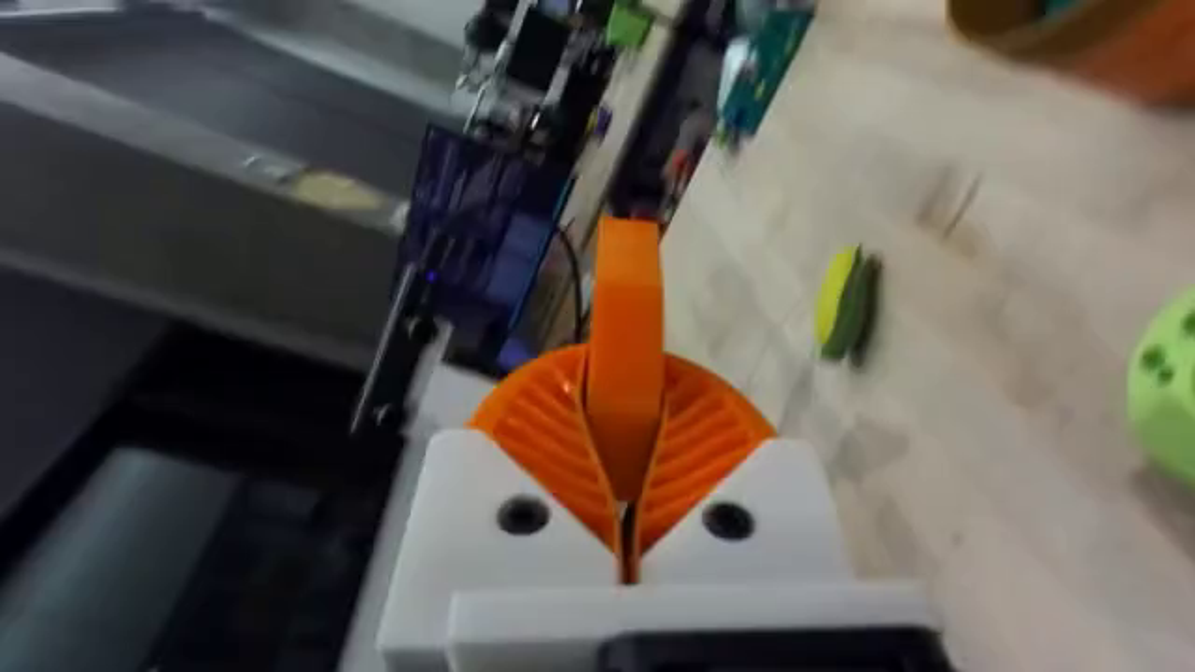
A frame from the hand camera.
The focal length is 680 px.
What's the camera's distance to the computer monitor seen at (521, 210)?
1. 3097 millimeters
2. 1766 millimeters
2.
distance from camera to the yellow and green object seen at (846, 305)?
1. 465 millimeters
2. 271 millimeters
1.
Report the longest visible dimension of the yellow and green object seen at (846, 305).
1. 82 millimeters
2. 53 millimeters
1.
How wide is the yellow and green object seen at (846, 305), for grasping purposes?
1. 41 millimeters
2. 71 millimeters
1.
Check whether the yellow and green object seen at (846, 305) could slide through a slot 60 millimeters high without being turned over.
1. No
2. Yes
2.
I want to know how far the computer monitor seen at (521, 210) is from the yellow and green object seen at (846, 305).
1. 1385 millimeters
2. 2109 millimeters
1.
